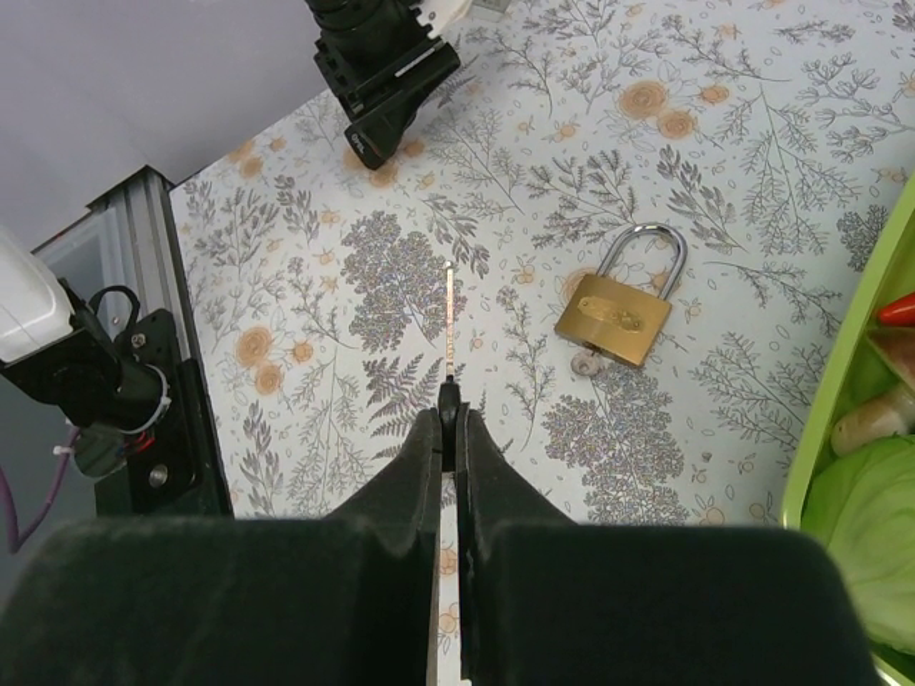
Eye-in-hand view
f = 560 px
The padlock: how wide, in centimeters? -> around 6 centimeters
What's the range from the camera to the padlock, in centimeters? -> around 39 centimeters
